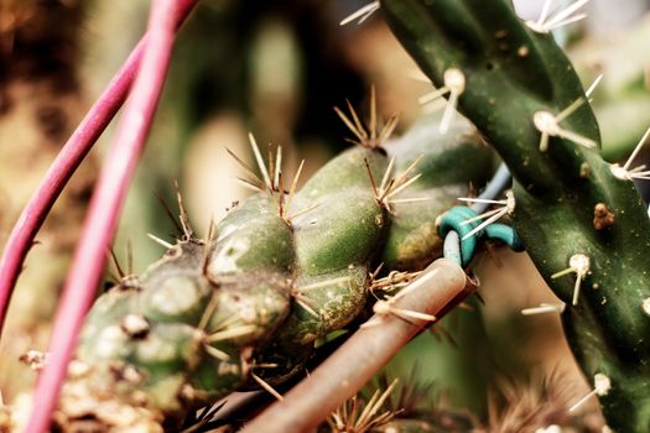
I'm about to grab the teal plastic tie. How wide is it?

About 1.8 cm.

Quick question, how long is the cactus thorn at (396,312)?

About 1.8 cm.

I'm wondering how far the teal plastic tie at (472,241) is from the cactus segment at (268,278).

About 7.8 cm.

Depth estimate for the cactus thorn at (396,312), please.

About 35.9 cm.

